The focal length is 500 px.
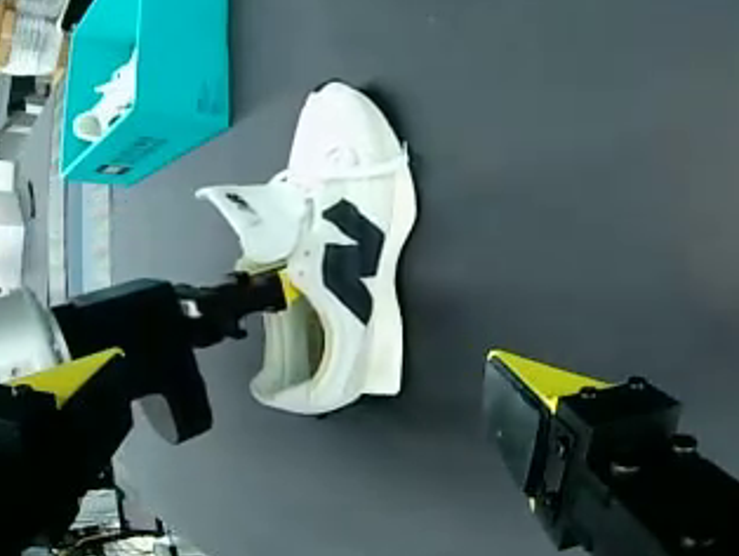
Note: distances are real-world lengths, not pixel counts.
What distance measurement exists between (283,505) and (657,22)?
613 mm

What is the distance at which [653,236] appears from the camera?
29.3 cm

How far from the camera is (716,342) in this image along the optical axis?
265 millimetres

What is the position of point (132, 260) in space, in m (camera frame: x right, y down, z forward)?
(-0.428, -0.020, 0.829)

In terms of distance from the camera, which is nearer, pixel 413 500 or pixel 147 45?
pixel 413 500

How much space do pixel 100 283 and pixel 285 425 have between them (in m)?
0.67

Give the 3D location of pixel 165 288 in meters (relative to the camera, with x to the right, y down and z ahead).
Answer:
(-0.125, 0.010, 0.289)

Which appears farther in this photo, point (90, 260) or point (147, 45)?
point (90, 260)

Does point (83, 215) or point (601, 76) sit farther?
point (83, 215)

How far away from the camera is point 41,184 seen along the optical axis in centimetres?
146.5

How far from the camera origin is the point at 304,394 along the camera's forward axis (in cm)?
38.7

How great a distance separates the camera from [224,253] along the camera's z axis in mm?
619

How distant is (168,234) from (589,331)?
0.63m

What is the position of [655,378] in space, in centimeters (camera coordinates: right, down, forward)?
(19.5, 7.7, 29.5)

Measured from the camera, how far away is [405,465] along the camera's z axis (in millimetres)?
438

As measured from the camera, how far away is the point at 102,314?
10.26 inches

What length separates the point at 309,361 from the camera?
1.379 ft

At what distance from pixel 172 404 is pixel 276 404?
0.369 ft

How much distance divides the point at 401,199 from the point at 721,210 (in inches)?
10.08

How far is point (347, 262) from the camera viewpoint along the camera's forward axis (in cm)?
39.7

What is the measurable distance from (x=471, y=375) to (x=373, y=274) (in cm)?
11.8

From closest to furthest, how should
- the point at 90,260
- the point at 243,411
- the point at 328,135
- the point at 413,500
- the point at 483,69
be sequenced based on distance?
the point at 483,69
the point at 328,135
the point at 413,500
the point at 243,411
the point at 90,260

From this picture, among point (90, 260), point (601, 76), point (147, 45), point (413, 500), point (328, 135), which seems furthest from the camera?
point (90, 260)
